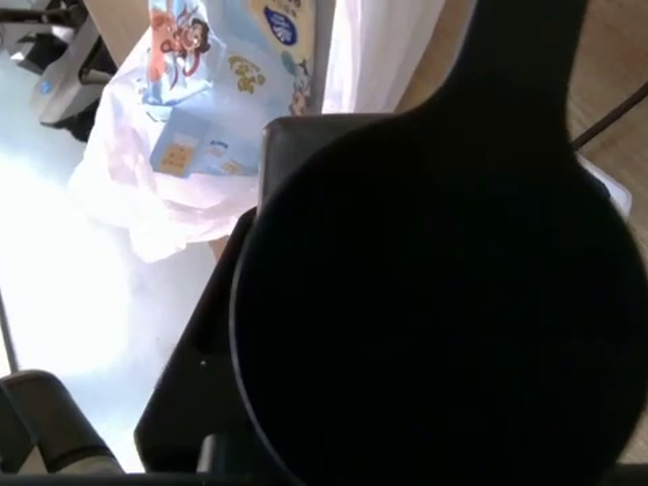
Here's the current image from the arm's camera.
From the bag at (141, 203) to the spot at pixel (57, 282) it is 1.70 m.
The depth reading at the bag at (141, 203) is 0.22 m.
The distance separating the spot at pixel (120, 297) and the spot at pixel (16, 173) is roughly 0.99 m.
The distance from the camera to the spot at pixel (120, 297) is 1.45 m.
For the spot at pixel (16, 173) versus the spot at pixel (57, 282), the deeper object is the spot at pixel (16, 173).
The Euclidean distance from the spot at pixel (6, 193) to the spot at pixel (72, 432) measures 1.91 m.
